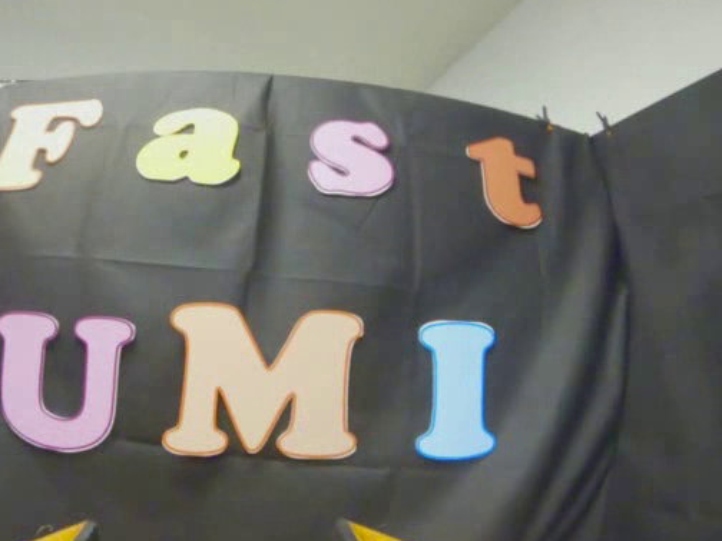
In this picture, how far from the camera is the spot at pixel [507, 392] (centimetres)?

Roughly 81.6 centimetres.

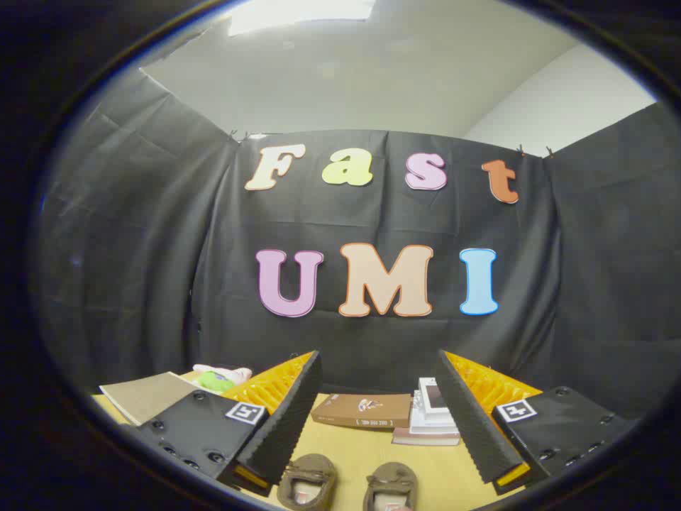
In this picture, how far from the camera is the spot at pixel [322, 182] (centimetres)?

Roughly 103.9 centimetres.

